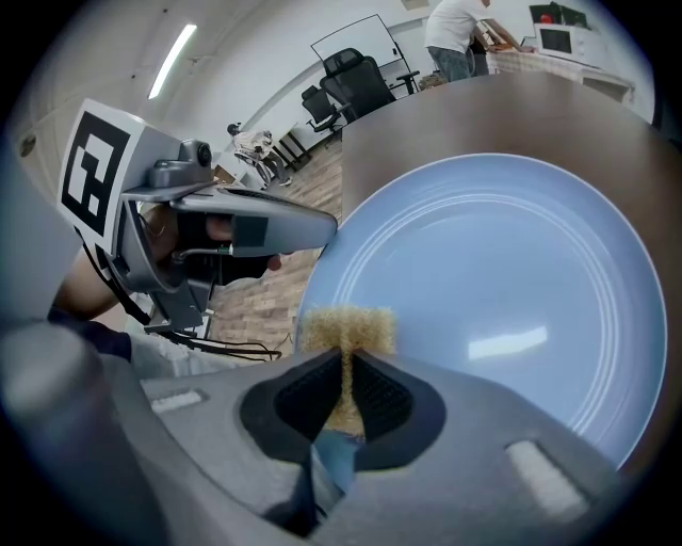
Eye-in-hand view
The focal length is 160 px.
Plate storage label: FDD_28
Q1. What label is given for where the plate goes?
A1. FDD_28

Q2. which is nearer, the surface at column 225, row 250 or the surface at column 440, row 253
A2. The surface at column 225, row 250

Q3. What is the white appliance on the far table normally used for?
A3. Heating food

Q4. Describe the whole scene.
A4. In a room with a wood-look floor, two grippers are working at a blue plate on a brown table, one of them holding a tan sponge. Behind them are black office chairs, a whiteboard and two people, one standing near a white microwave. A long ceiling light is on at the upper left.

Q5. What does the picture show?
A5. A gripper holds a tan sponge against a blue plate while a second hand-held gripper touches the plate's edge.

